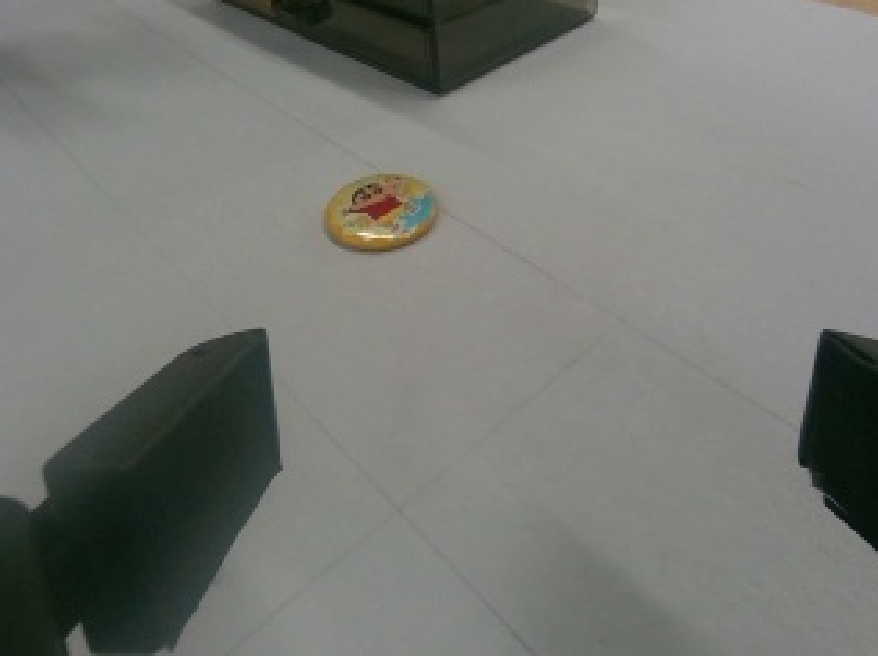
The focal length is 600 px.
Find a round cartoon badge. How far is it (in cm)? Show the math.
Position in the image: (380, 211)
Endpoints: (325, 211), (436, 211)
Span in pixels = 436 − 325 = 111 px
Real span ≈ 4.3 cm
Depth = focal length × real span / span in pixels = 600 × 4.3 / 111 = 23.2 cm
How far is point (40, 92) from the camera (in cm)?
32.9
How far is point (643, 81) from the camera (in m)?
0.307
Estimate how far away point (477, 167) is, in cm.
26.0
